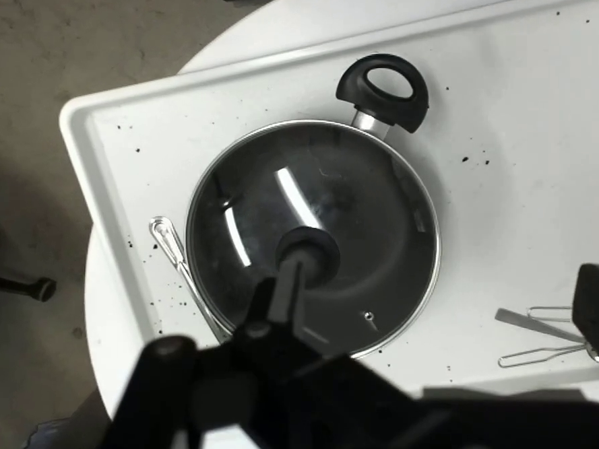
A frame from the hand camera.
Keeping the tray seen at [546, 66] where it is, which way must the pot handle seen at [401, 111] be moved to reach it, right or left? Right.
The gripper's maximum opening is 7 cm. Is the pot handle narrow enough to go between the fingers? Yes.
